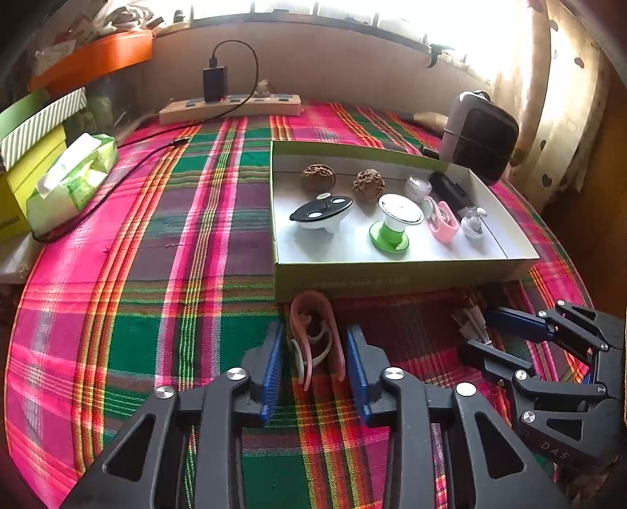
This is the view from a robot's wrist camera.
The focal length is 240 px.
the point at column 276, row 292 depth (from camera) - 12.6 centimeters
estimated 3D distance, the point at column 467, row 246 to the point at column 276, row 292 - 18.3 centimeters
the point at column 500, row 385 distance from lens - 9.4 centimeters
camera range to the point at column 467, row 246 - 19.5 centimeters
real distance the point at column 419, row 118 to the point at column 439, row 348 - 52.2 centimeters
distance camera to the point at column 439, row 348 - 13.2 centimeters
